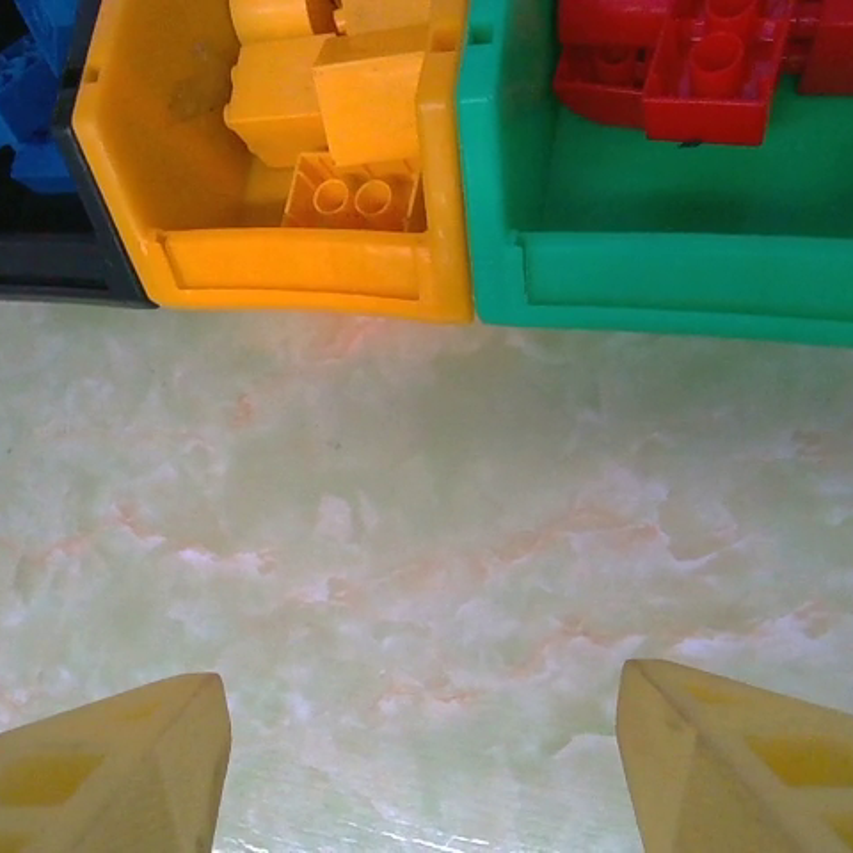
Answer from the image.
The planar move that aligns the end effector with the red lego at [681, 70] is three inches right and three inches up.
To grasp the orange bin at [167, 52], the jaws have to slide left.
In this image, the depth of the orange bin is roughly nine inches.
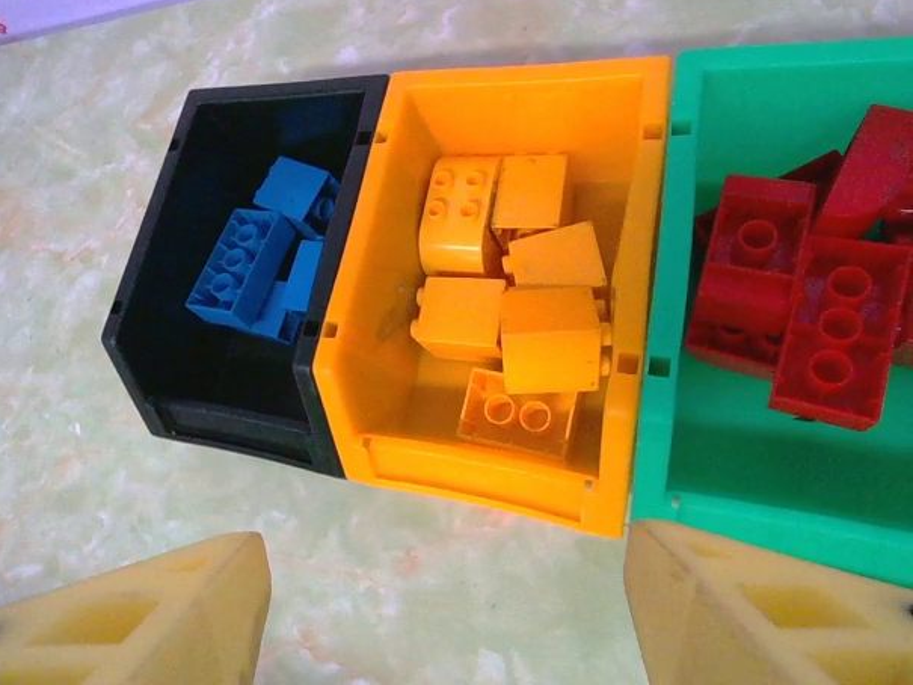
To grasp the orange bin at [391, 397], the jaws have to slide left.
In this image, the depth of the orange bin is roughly eleven inches.
